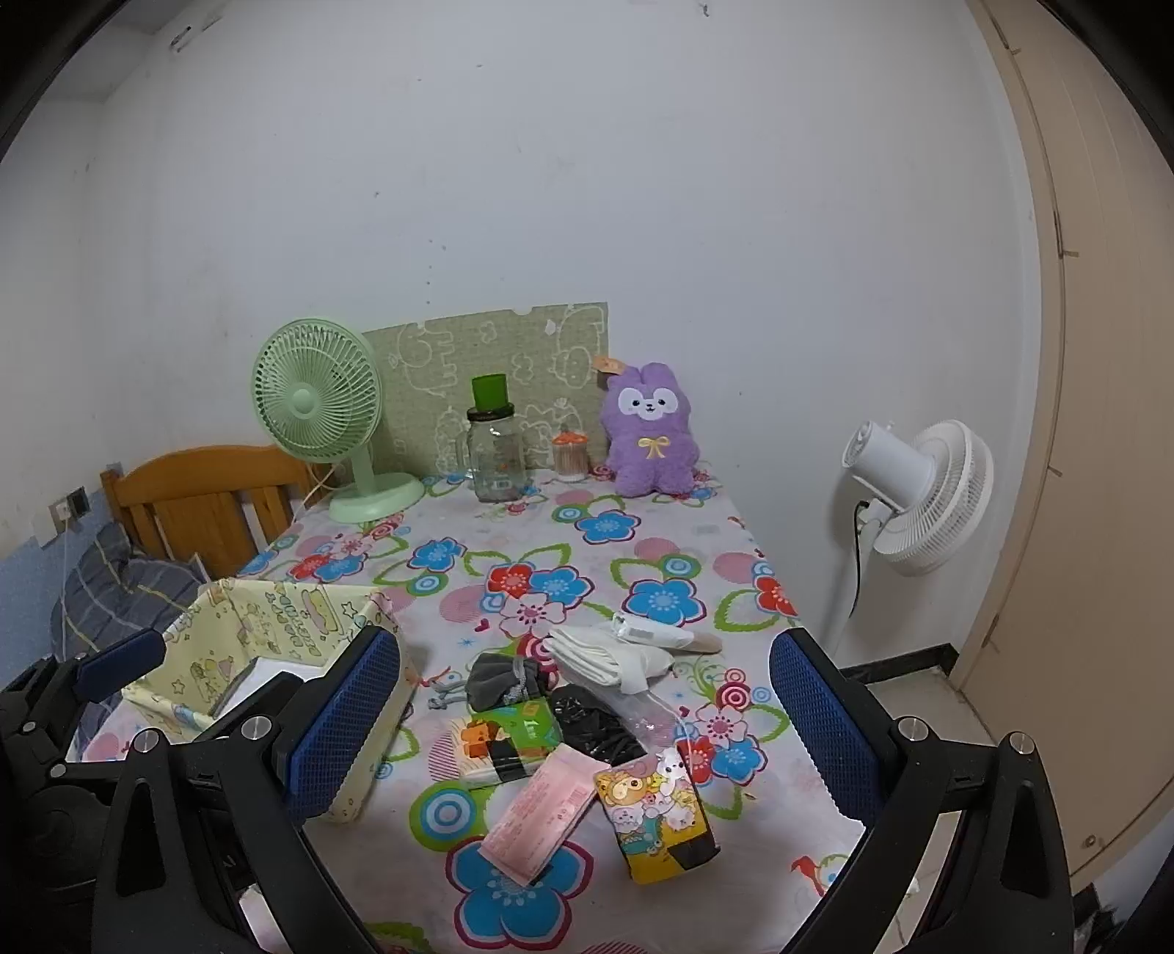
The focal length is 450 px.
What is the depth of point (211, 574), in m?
0.886
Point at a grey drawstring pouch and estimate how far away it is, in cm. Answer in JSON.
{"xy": [506, 679], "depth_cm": 30.3}
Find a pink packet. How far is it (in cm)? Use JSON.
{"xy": [539, 814], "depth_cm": 21.8}
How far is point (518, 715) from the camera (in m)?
0.283
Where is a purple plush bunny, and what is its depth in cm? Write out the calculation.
Location: (649, 433)
Endpoints: (606, 436), (689, 426)
Apparent size = sqrt((689 - 606)^2 + (436 - 426)^2) = 84 px
Physical size ≈ 12.8 cm
Distance from the camera = focal length * physical size / apparent size = 450 * 12.8 / 84 = 68.6 cm
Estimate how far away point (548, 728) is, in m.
0.274
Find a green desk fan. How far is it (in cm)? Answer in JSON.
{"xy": [323, 411], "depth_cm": 53.7}
